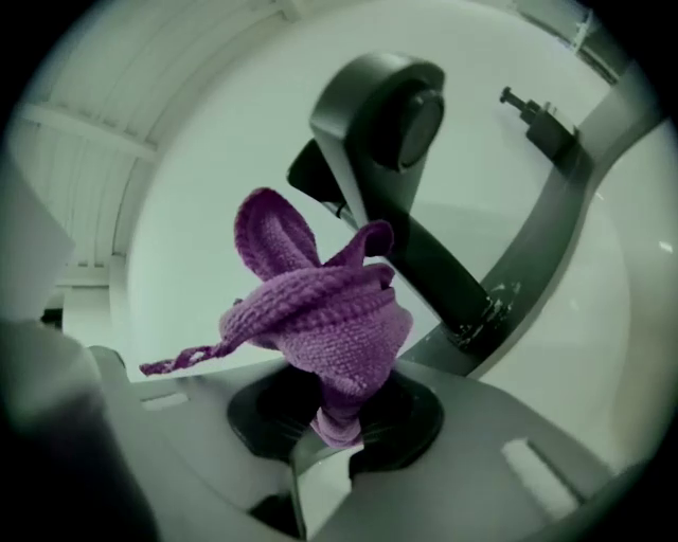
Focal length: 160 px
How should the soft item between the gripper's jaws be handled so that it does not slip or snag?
Keep a firm grip on the bunched fabric and keep its loose ends clear of nearby parts.
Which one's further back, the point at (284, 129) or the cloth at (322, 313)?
the point at (284, 129)
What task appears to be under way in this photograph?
The gripper appears to be holding and moving a purple cloth.
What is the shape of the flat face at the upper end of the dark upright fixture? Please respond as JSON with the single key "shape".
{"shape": "round"}
